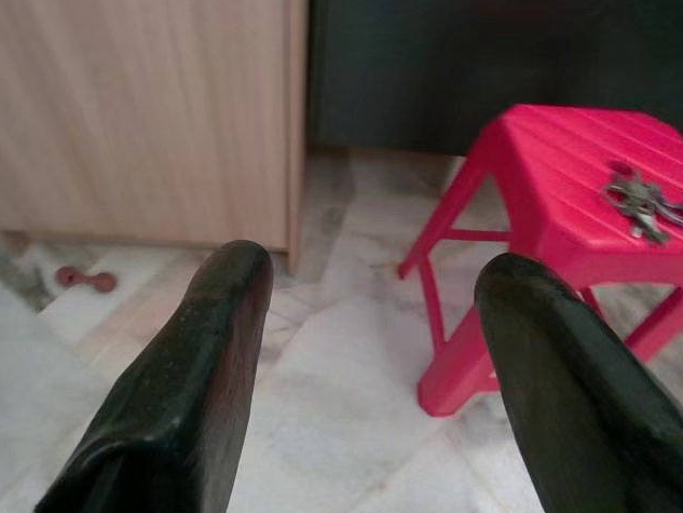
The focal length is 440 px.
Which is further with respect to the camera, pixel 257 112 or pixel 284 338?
pixel 284 338

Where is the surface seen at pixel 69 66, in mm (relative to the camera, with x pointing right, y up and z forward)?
(-353, 247, 566)

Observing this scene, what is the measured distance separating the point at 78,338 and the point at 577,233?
824 mm

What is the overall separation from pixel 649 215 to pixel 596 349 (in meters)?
0.524

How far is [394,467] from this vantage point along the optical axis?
0.719m

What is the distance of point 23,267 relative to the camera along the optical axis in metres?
0.874

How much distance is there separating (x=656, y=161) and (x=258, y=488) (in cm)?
73.2

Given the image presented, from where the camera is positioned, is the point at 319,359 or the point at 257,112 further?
the point at 319,359

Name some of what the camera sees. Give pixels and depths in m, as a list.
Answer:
- keys [644,203]: 0.500 m
- stool [558,160]: 0.542 m

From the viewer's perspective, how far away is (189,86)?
1.921 ft

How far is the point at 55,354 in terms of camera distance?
776 millimetres

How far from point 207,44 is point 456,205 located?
44.3 centimetres

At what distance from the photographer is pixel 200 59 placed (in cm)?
55.5

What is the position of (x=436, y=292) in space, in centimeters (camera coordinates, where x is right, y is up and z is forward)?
(17.1, -6.3, 79.5)

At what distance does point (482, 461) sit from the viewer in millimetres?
739

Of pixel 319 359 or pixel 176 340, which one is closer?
pixel 176 340

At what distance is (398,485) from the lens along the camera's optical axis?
70.3 centimetres

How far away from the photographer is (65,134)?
2.130ft
